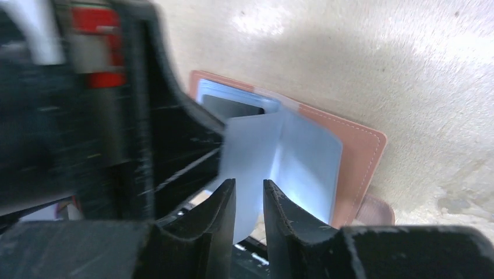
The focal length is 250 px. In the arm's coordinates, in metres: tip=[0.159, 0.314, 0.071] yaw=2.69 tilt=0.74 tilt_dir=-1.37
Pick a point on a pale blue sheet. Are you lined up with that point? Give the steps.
Pale blue sheet: pixel (262, 153)
Where the gripper would land, going straight down: (283, 162)
Error right in the image ≈ -0.009 m
Error up in the image ≈ 0.010 m
Image right, in the arm's axes = (cos(yaw), sin(yaw)) = (cos(2.69), sin(2.69)) = (-0.900, 0.436)
Image up, in the arm's axes = (-sin(yaw), cos(yaw)) = (-0.436, -0.900)
Move = error right × image right + error up × image up = -0.009 × (-0.900, 0.436) + 0.010 × (-0.436, -0.900) = (0.004, -0.013) m
New position = tip + move = (0.159, 0.314) + (0.004, -0.013) = (0.163, 0.301) m
Length of the move = √(0.004² + (-0.013)²) = 0.014 m
Lined up (within 0.02 m)? 0.014 < 0.02, so yes
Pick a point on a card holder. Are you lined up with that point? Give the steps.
Card holder: pixel (356, 157)
Where the gripper would land, going straight down: (283, 162)
Error right in the image ≈ 0.050 m
Error up in the image ≈ 0.009 m
Image right, in the arm's axes = (cos(yaw), sin(yaw)) = (cos(2.69), sin(2.69)) = (-0.900, 0.436)
Image up, in the arm's axes = (-sin(yaw), cos(yaw)) = (-0.436, -0.900)
Move = error right × image right + error up × image up = 0.050 × (-0.900, 0.436) + 0.009 × (-0.436, -0.900) = (-0.049, 0.014) m
New position = tip + move = (0.159, 0.314) + (-0.049, 0.014) = (0.110, 0.328) m
Length of the move = √((-0.049)² + 0.014²) = 0.051 m
Lined up (within 0.02 m)? 0.051 ≥ 0.02, so no
